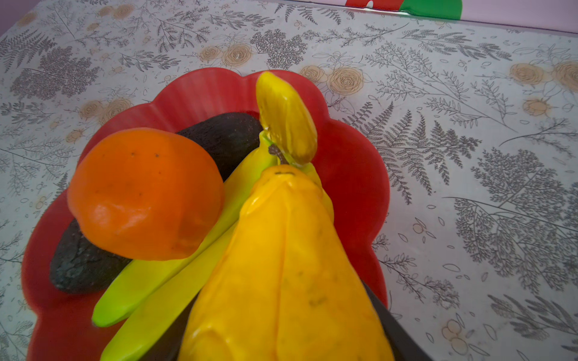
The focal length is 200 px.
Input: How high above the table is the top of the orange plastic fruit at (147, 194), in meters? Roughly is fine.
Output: 0.10
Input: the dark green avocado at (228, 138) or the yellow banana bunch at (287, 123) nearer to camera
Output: yellow banana bunch
